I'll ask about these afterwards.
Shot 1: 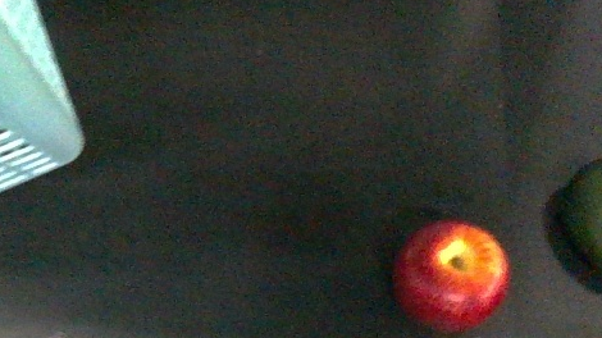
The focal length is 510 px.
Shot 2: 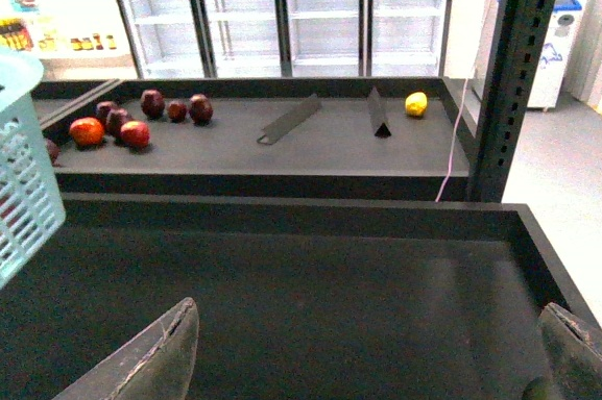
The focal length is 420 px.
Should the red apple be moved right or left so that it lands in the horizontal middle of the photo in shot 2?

right

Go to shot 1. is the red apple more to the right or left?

right

